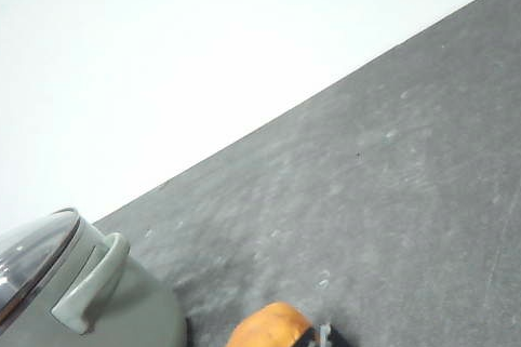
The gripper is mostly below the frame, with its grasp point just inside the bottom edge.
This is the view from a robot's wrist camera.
The approach-axis offset between the TCP and the lid is 27.6 centimeters.
The left-right offset of the lid with respect to the end effector is 27.5 centimeters to the left.
